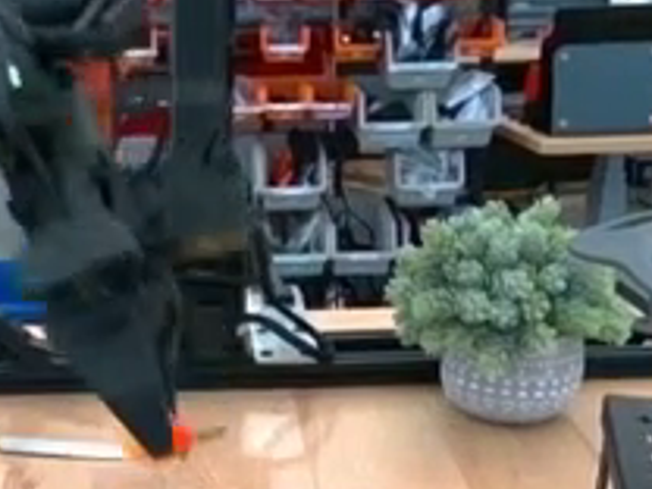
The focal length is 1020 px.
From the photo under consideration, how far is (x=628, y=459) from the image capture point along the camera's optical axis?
380 mm

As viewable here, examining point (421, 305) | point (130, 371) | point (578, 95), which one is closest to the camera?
point (130, 371)

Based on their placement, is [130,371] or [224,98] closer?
[130,371]

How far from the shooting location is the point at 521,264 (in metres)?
0.684

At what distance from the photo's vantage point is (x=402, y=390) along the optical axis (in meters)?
0.783

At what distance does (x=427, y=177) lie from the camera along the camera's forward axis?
2416mm

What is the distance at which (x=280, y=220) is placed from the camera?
243.5 cm

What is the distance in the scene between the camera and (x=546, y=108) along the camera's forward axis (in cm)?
240.8

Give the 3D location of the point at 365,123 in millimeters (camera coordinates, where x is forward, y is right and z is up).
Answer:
(2359, 74, 263)

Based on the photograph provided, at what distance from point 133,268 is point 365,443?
29.4 cm

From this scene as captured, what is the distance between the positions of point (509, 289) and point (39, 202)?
12.86 inches

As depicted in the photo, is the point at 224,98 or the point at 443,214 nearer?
the point at 224,98

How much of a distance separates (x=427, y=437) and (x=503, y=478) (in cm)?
6.8

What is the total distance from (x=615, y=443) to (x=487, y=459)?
0.291m

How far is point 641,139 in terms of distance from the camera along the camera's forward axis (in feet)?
7.727

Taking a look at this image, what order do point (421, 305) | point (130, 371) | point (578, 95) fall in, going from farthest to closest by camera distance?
point (578, 95) → point (421, 305) → point (130, 371)

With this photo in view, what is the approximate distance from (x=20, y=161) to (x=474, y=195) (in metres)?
2.094

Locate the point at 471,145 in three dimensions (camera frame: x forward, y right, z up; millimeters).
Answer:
(2396, 307, 212)

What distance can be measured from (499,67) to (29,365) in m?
1.927

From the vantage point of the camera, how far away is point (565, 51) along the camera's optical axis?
234.4 cm

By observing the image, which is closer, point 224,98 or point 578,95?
point 224,98

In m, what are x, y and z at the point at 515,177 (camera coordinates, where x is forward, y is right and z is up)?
(2.530, 0.425, 0.149)

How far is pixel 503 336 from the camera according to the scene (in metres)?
0.676
